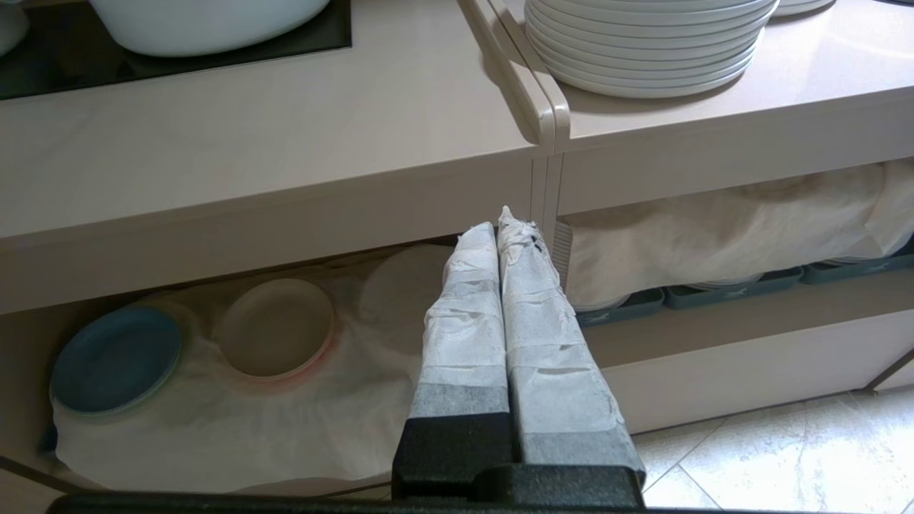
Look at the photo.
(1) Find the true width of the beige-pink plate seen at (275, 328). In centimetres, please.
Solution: ~19.4 centimetres.
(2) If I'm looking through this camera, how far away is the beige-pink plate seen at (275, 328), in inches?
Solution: ~31.6 inches.
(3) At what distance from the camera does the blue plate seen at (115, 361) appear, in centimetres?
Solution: ~77.8 centimetres.
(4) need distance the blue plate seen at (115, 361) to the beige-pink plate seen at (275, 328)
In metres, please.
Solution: ~0.274 metres.
